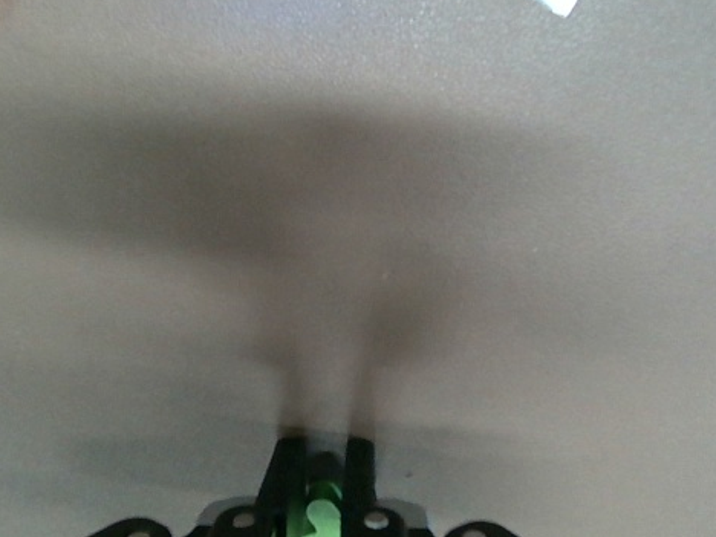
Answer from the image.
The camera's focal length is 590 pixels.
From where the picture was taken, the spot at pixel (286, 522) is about thirteen centimetres away.
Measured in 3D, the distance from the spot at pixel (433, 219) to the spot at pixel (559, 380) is five centimetres.
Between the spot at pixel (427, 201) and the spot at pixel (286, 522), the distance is eight centimetres.
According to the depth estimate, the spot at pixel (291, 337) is fifteen centimetres from the camera.
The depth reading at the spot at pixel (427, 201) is fourteen centimetres.
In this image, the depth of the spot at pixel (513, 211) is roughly fourteen centimetres.
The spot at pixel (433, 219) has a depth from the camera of fourteen centimetres.
